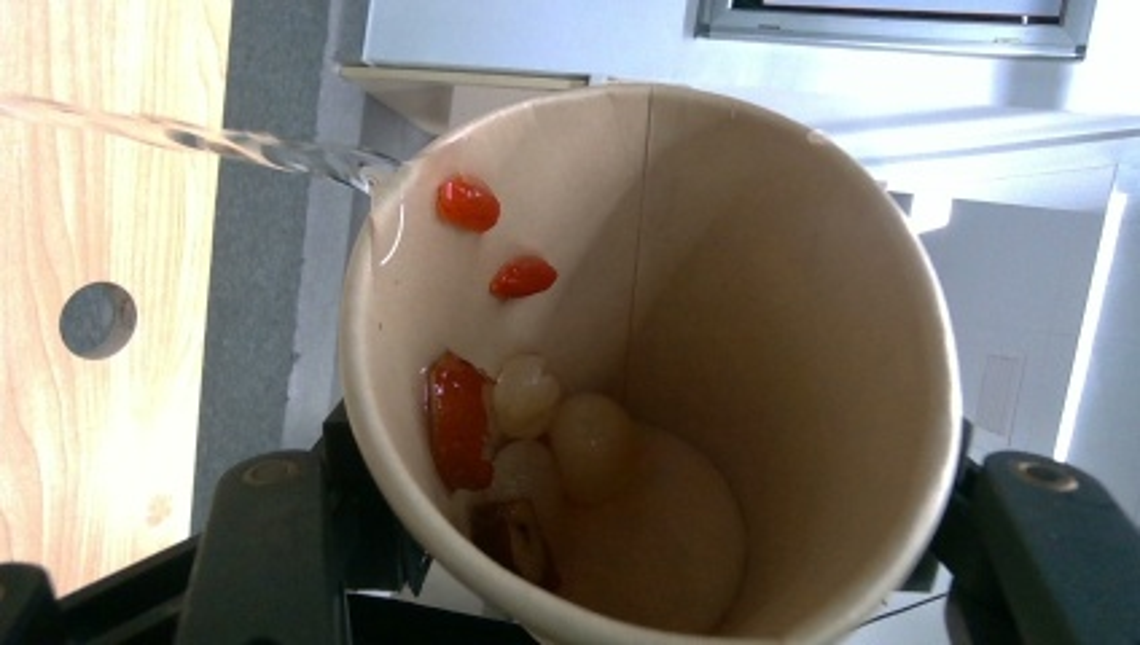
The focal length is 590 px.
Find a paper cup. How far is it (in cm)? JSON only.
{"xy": [743, 307], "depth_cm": 12.3}
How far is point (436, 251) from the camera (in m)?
0.093
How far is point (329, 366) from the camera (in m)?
1.688
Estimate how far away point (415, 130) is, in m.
1.982
